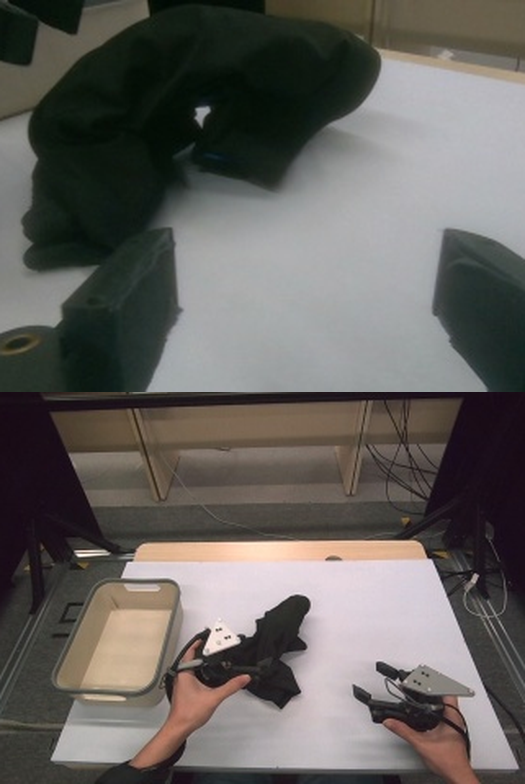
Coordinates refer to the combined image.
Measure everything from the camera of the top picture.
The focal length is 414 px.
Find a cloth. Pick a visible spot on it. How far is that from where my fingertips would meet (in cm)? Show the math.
Where the fingertips would meet: pixel (302, 251), depth ≈ 11.2 cm
Cloth: pixel (192, 93), depth ≈ 23.8 cm
Ahead = object depth − fingertip depth = 23.8 − 11.2 = 12.6 cm
Right of the fingertips ≈ -5.4 cm
Down from the fingertips ≈ -8.4 cm
Distance = √(ahead² + right² + down²) = √(12.6² + (-5.4)² + (-8.4)²) = 16.1 cm
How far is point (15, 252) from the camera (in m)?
0.23
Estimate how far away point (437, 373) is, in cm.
15.5
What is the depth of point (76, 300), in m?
0.07
